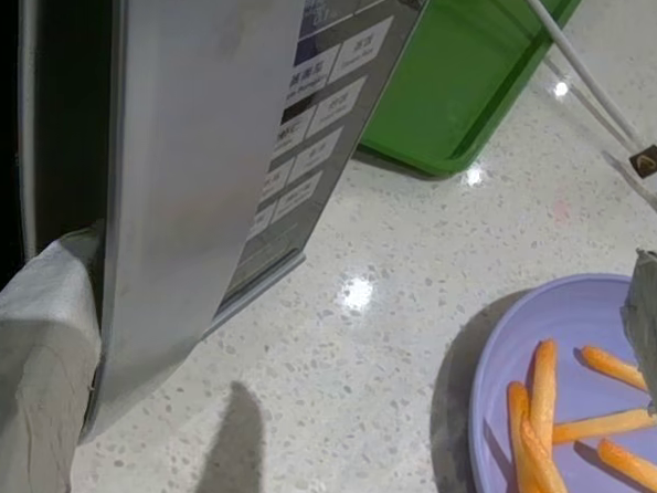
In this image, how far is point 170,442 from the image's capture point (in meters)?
0.253

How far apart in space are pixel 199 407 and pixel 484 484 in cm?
11.1

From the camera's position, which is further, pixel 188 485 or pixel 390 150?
pixel 390 150

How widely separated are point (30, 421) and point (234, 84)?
0.064 meters

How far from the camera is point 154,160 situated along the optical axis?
0.376ft

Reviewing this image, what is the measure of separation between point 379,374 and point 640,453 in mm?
127

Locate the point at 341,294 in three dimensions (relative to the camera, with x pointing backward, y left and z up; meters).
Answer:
(-0.314, -0.005, -0.022)

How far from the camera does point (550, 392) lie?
0.306 metres

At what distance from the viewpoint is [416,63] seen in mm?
413

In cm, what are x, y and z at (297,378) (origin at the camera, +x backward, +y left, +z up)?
(-28.4, 1.3, -5.4)

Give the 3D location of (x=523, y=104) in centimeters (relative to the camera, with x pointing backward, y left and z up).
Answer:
(-43.9, -11.7, 8.5)

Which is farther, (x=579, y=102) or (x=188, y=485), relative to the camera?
(x=579, y=102)

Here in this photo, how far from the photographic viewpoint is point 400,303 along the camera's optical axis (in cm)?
32.2

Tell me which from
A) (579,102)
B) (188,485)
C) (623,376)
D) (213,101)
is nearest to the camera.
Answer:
(213,101)

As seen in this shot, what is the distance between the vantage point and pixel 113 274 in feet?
0.408

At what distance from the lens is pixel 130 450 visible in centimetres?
24.7

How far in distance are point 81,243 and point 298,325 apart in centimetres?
18.3

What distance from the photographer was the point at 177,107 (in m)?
0.112

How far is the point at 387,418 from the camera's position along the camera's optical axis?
0.942 feet

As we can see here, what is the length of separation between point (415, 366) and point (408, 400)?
1.7cm

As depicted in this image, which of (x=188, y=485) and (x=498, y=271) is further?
(x=498, y=271)

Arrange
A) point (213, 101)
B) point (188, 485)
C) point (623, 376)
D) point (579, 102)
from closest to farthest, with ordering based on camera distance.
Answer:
point (213, 101), point (188, 485), point (623, 376), point (579, 102)

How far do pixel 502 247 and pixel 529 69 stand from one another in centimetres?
13.0
